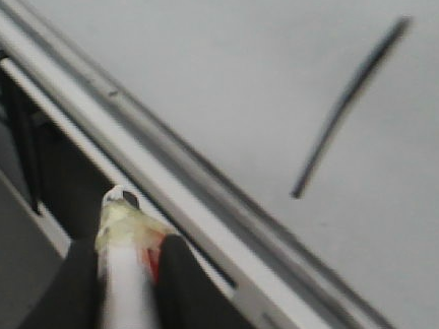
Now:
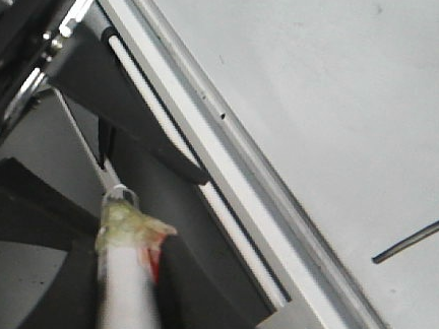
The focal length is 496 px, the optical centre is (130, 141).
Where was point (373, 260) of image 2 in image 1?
[293, 195]
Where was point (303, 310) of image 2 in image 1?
[252, 293]
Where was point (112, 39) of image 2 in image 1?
[3, 61]
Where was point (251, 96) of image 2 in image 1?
[130, 57]
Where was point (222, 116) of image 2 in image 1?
[113, 94]
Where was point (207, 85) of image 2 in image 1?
[91, 66]
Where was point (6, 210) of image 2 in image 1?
out of view
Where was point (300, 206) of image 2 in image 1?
[211, 165]
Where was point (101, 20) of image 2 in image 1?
out of view
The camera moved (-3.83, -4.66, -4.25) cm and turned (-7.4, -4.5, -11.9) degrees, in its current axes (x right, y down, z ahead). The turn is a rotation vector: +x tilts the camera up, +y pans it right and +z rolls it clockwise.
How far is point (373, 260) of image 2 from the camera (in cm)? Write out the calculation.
Match in image 1: (293, 195)
Lens distortion: small
With the camera's turn undone = (293, 195) rotated by (7.4, 4.5, 11.9) degrees = (327, 169)
Shift in y = 169 - 260 = -91 px
Pixels from centre = 169 - 141 = 28 px
Depth = (focal length · move down - pixels from centre · move ahead) / shift = (496 · (-4.66) - 28 · (-4.25)) / (-91) = (-2311.36 - (-119)) / (-91) = -2192.36 / (-91) = 24.1 cm
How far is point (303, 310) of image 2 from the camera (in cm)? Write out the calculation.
Match in image 1: (252, 293)
Lens distortion: small
With the camera's turn undone = (252, 293) rotated by (7.4, 4.5, 11.9) degrees = (262, 253)
Shift in y = 253 - 310 = -57 px
Pixels from centre = 253 - 141 = 112 px
Depth = (focal length · move down - pixels from centre · move ahead) / shift = (496 · (-4.66) - 112 · (-4.25)) / (-57) = (-2311.36 - (-476)) / (-57) = -1835.36 / (-57) = 32.2 cm
